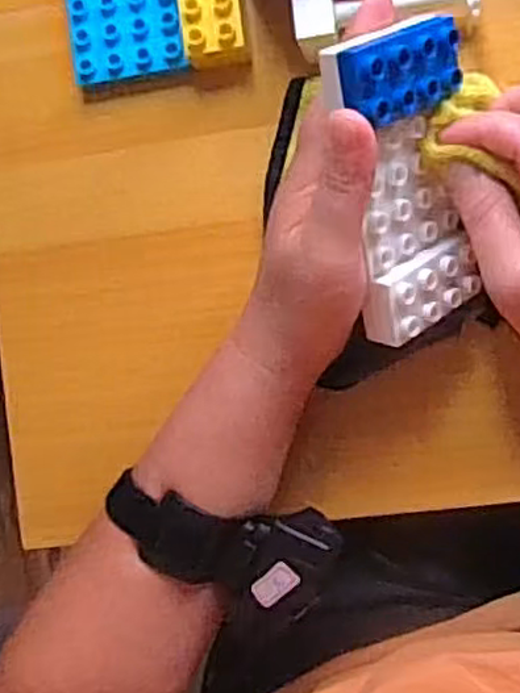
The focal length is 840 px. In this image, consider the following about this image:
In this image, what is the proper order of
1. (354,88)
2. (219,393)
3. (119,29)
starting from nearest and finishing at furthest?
(354,88), (219,393), (119,29)

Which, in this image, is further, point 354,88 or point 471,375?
point 471,375

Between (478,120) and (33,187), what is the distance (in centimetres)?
25.7

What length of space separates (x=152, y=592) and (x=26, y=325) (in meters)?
0.176

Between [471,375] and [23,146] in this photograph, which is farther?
[23,146]

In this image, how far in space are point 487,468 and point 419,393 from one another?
52 mm

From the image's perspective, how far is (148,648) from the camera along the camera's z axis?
399 mm

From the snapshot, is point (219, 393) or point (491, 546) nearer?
point (219, 393)

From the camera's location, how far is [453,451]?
1.388 feet

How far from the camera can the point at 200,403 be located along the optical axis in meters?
0.395

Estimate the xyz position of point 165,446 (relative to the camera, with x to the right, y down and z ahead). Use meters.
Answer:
(-0.044, 0.048, 0.400)

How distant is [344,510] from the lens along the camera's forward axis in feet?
1.365

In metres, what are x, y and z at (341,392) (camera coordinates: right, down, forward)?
(0.043, 0.024, 0.429)

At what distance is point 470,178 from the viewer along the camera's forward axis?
36.2 cm

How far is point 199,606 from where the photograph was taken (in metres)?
0.407

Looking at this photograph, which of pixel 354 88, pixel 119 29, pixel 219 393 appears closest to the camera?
pixel 354 88

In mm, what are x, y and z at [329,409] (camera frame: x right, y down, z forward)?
(37, 33, 428)

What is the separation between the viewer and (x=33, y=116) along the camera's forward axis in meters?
0.489

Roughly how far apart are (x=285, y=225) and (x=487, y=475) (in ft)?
0.551

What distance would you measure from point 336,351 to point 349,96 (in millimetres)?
120

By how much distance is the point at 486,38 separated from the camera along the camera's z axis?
0.441 m

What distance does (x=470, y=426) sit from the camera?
42.4 centimetres

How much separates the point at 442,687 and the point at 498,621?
116 millimetres
